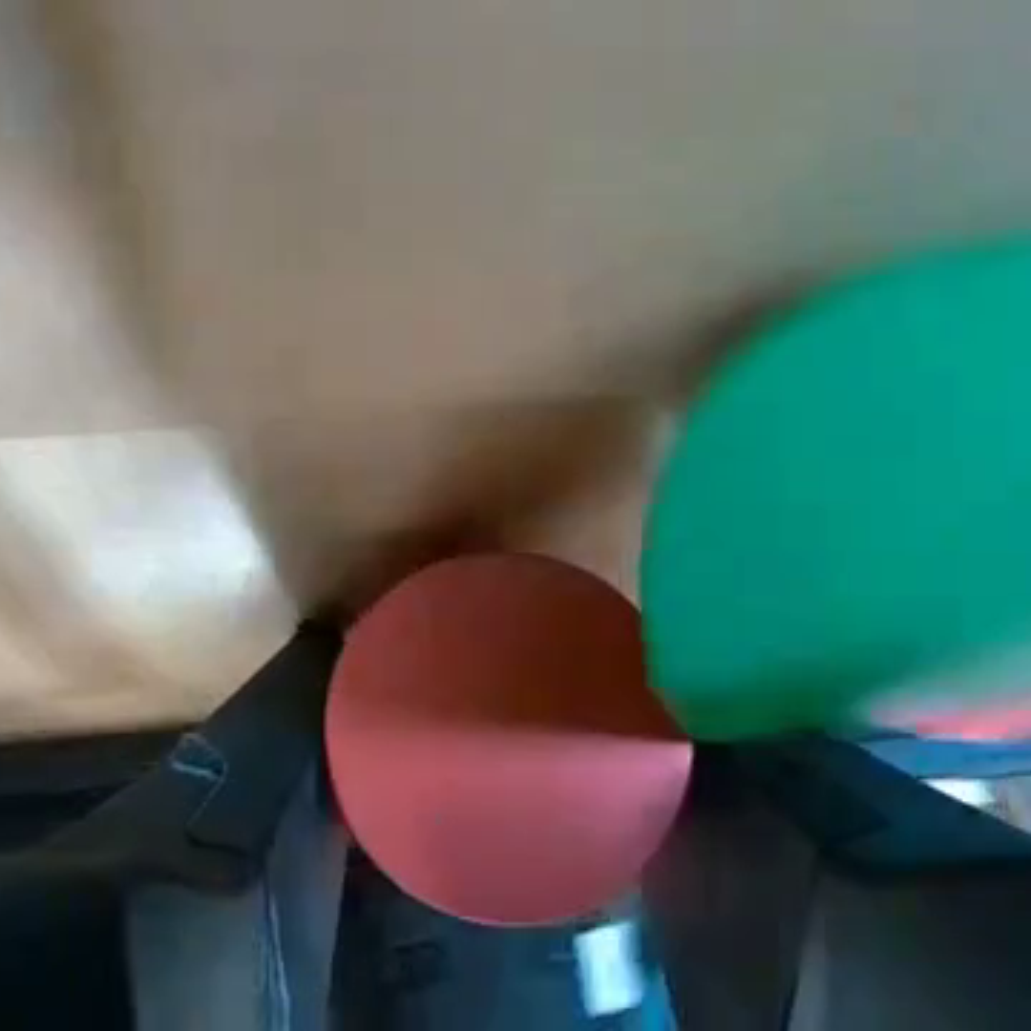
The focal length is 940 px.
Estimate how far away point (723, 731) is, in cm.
7.5
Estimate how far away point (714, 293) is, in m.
0.065
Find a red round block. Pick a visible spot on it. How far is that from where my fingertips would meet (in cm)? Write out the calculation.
Where the fingertips would meet: pixel (495, 670), depth ≈ 10.9 cm
Red round block: pixel (505, 737), depth ≈ 8.0 cm
Forward = object depth - fingertip depth = 8.0 - 10.9 = -2.9 cm
Right of the fingertips ≈ -0.2 cm
Down from the fingertips ≈ 0.1 cm
Total distance = sqrt(forward^2 + right^2 + down^2) = sqrt((-2.9)^2 + (-0.2)^2 + 0.1^2) = 2.9 cm
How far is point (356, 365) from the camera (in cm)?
6.8
